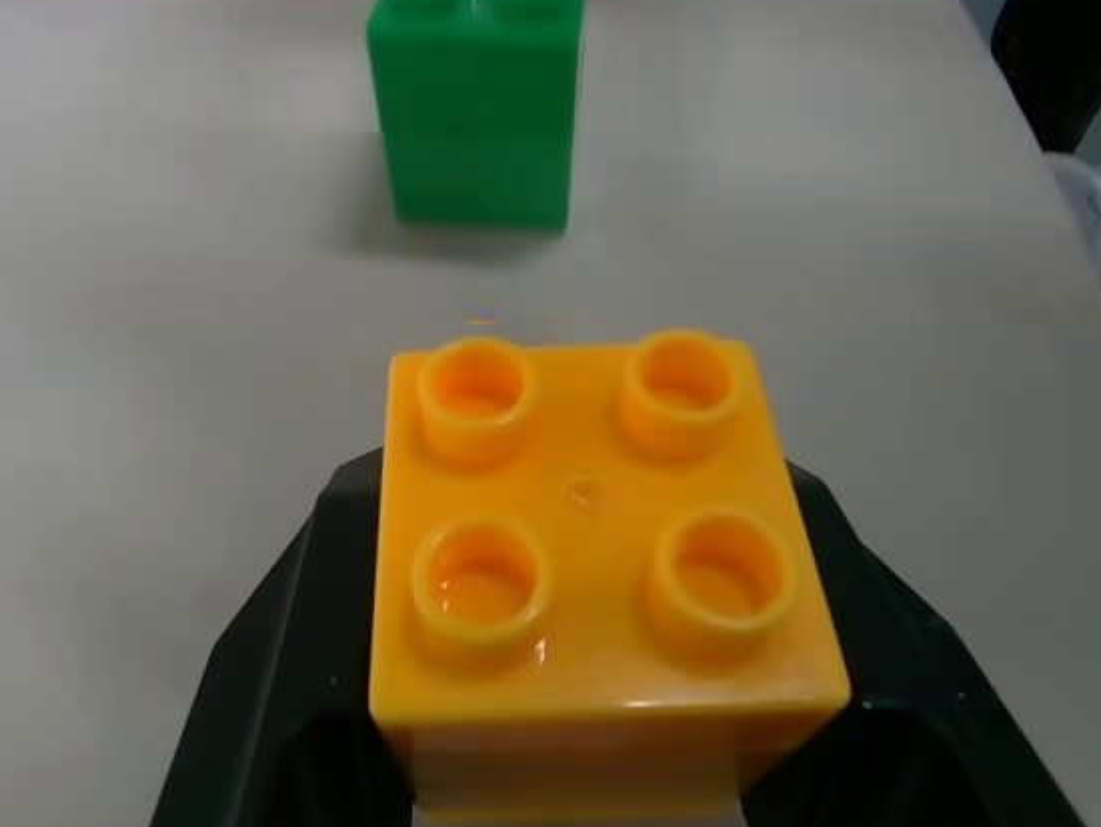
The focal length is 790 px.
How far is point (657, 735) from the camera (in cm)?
6.0
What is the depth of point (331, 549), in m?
0.071
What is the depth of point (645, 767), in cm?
6.5
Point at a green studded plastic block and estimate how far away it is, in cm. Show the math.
Pixel: (475, 19)
Edge pixels: (372, 74), (578, 85)
Size in the image = sqrt((578 - 372)**2 + (85 - 74)**2) = 206 px
True size ~ 3.2 cm
Distance = focal length * true size / size in the image = 790 * 3.2 / 206 = 12.3 cm
